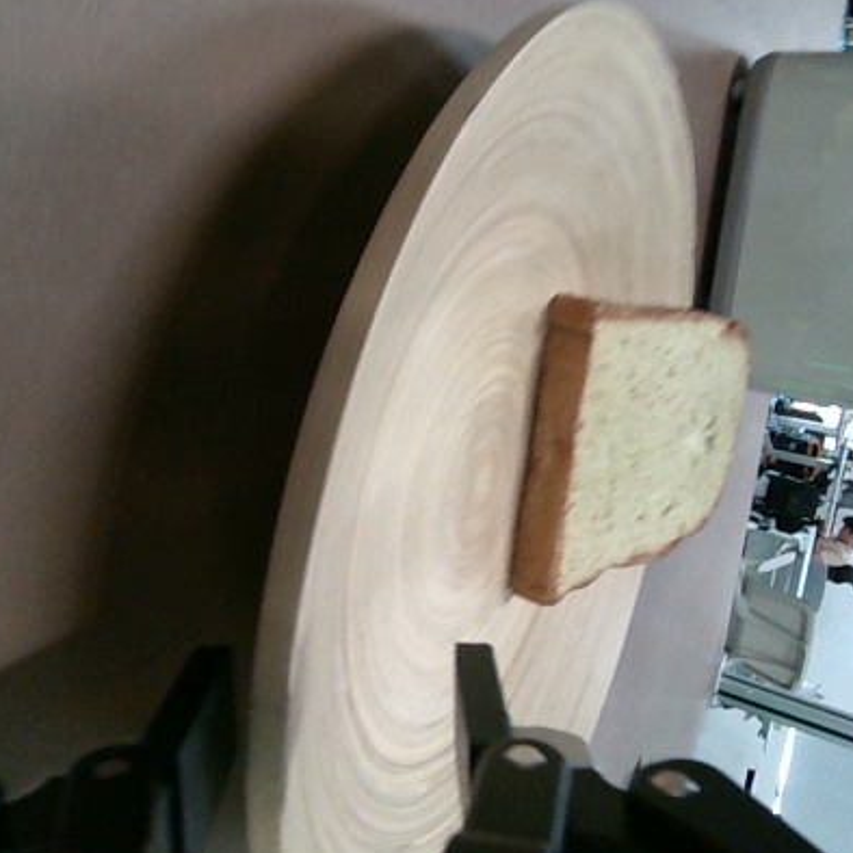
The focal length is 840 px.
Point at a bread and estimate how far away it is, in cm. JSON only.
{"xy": [639, 384], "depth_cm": 31.0}
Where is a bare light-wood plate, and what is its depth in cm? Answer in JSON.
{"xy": [548, 185], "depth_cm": 24.9}
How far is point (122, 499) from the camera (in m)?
0.161
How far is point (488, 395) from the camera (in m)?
0.258
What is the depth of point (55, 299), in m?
0.141
